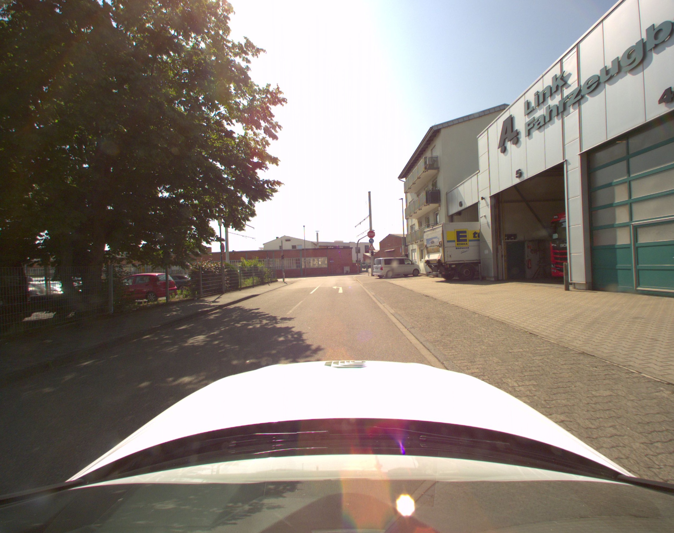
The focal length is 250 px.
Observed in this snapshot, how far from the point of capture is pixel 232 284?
17204 millimetres

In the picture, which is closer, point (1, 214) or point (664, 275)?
point (1, 214)

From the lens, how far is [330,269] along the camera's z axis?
49.2m

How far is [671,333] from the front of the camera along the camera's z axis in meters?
4.12

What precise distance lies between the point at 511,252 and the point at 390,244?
51.8m

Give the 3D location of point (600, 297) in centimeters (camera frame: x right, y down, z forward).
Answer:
(744, 93, 724)

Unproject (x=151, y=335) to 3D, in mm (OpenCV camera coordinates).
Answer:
(-4732, 1737, 6292)

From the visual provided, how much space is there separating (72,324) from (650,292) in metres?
15.8

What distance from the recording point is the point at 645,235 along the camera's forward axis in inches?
286

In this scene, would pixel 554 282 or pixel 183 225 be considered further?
pixel 554 282

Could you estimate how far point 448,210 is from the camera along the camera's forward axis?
19.7 meters

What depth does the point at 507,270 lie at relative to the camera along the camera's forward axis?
48.9ft

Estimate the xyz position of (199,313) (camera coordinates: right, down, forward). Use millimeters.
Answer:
(-4986, 1684, 8832)

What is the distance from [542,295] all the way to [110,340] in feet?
39.5

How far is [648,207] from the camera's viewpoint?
7.15 meters

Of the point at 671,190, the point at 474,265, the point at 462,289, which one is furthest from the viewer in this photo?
the point at 474,265

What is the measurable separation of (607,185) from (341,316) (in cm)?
957

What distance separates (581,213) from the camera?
8.84m

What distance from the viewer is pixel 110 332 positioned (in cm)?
622

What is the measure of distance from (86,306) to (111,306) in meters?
0.60

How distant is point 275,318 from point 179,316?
3422mm

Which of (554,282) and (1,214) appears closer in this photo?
(1,214)

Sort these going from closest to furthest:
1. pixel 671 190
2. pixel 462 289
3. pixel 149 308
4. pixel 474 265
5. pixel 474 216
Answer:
1. pixel 671 190
2. pixel 149 308
3. pixel 462 289
4. pixel 474 265
5. pixel 474 216
